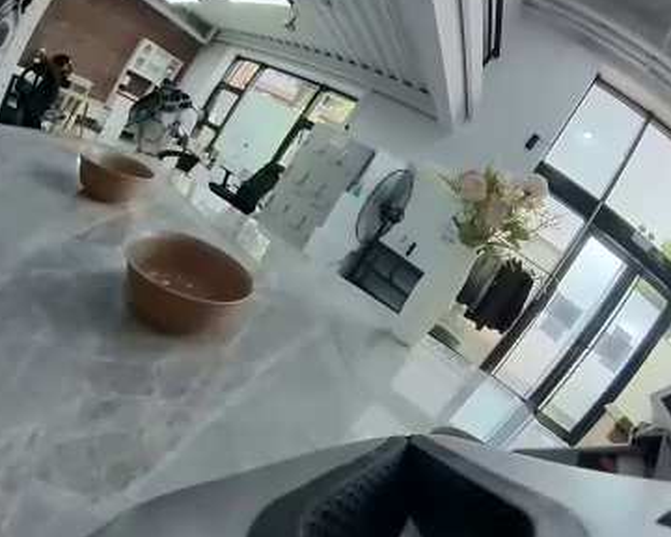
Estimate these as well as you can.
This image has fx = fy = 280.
Find the distance between the surface at (274, 263) and the camera. Answer in metres. Digits only.

0.53

Next: the surface at (586, 371) or the surface at (219, 103), which is closer to the camera?

surface at (586, 371)

Depth reading at the surface at (638, 362)? Answer in metres. Digits only.

2.16

From the viewpoint of this shot, is the surface at (629, 316) under 1 metre away? Answer yes or no.

no

Is it more than 8 metres from the camera to the surface at (401, 131)? Answer yes or no.

no

At what distance from the camera does the surface at (295, 137) appear? Answer in metres. Digits only.

4.56

I need the actual distance from the surface at (629, 316) to the surface at (219, 103), not the on-screen one. Answer in metres. Digits only.

7.73

What is the true 3D distance from the surface at (295, 137) to the surface at (274, 263)? Answer in metres. Digits only.

4.60

